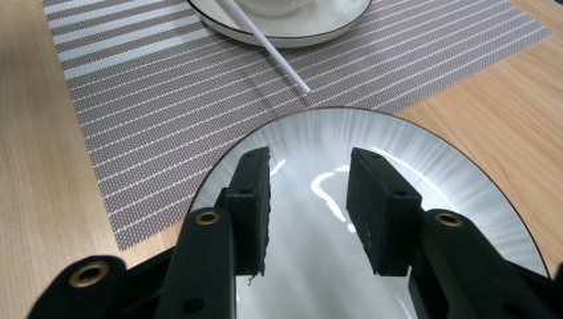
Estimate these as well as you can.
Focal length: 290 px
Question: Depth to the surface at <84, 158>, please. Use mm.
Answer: Approximately 195mm.

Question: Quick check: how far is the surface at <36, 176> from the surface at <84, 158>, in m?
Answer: 0.03m or so.

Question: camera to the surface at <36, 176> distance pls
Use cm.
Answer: Looks like 19cm.

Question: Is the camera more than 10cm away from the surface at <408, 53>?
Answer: yep

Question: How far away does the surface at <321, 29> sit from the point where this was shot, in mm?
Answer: 268mm from the camera.

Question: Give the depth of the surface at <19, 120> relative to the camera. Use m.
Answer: Depth: 0.21m.

